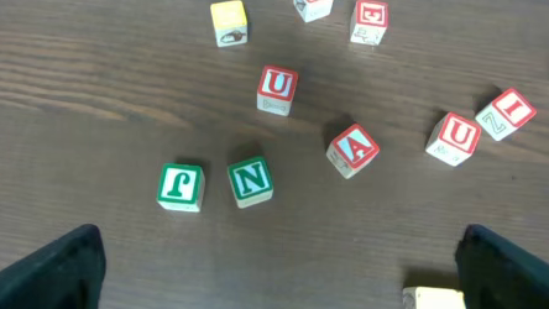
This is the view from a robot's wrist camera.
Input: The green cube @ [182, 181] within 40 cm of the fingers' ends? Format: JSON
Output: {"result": true}
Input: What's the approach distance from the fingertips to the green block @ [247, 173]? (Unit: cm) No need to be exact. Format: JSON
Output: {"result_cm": 19}
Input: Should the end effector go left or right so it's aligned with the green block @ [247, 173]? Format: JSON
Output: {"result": "left"}
